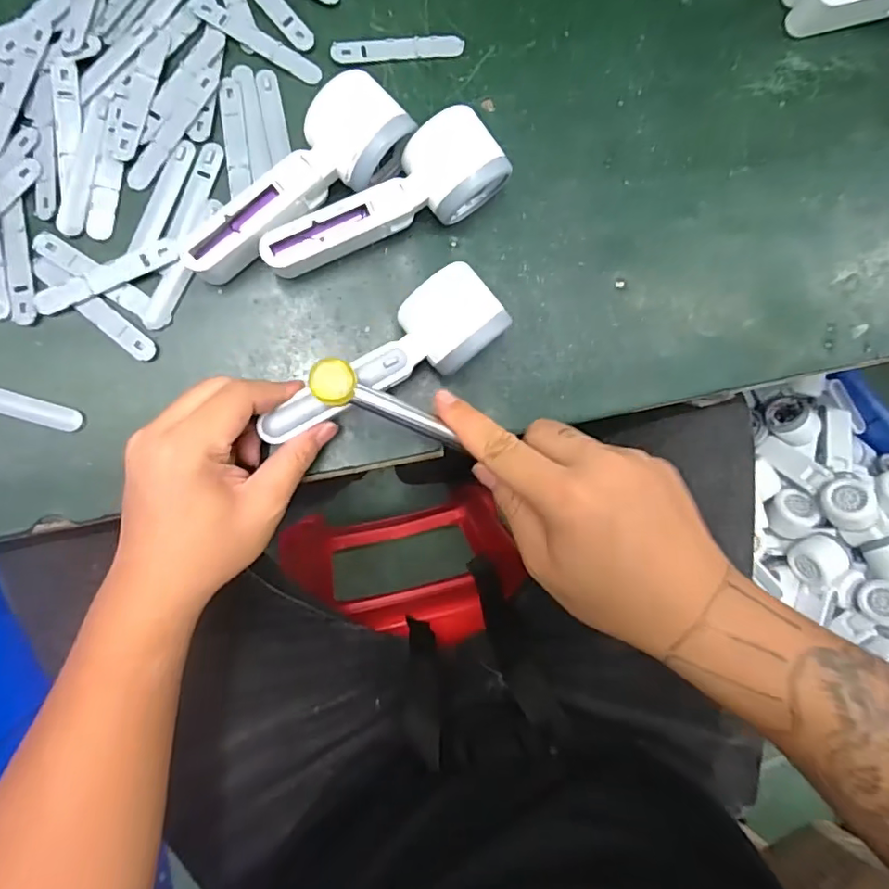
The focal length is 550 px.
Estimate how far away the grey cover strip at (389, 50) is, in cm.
40.0
